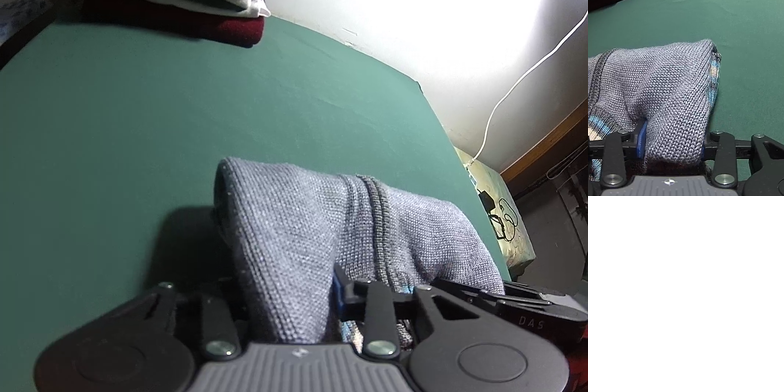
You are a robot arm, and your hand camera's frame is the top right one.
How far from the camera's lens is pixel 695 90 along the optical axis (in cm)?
12.1

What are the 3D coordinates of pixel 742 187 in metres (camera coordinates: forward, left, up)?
(0.060, -0.020, -0.031)

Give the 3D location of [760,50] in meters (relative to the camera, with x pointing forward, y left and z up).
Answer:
(0.216, -0.092, 0.055)

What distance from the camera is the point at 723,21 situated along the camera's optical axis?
0.27m

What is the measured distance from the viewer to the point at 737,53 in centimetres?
22.5

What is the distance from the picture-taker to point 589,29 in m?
0.40

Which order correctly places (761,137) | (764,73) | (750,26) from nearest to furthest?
(761,137), (764,73), (750,26)

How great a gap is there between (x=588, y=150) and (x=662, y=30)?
0.26 meters

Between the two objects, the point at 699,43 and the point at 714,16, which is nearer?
the point at 699,43

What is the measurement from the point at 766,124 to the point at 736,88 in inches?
2.04

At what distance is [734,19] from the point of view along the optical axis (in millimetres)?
261

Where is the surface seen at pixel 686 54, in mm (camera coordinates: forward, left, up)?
(144, 0, 33)

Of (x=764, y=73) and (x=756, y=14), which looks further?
(x=756, y=14)

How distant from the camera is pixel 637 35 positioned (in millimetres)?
314

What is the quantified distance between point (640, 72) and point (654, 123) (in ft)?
0.21

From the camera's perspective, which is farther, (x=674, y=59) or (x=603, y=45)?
(x=603, y=45)

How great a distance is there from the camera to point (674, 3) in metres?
0.34

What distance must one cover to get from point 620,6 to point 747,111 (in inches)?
15.51

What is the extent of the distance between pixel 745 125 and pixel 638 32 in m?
0.25

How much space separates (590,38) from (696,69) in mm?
344

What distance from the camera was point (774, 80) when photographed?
7.52 inches

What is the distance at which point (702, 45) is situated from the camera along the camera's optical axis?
6.02 inches

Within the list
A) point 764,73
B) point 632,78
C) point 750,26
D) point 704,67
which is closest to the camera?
point 704,67
